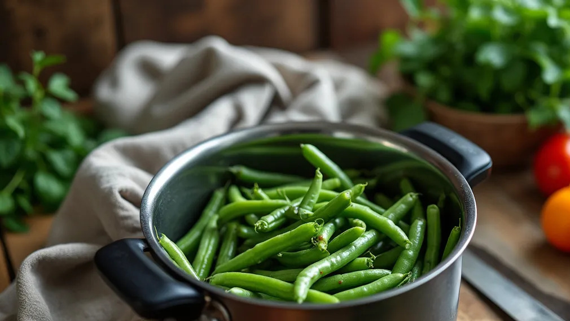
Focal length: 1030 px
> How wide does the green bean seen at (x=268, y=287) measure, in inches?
0.4 in
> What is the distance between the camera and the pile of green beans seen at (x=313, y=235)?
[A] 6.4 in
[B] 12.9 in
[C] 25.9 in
[C]
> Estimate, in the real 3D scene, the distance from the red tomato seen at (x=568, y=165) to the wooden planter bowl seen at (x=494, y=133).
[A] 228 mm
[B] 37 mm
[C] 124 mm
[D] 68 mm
[D]
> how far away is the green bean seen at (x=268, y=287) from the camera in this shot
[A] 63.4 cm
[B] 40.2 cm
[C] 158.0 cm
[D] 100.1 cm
[A]
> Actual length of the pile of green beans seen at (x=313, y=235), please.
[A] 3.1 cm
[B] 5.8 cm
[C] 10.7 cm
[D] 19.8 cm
[D]
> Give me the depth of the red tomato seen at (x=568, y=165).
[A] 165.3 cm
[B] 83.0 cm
[B]
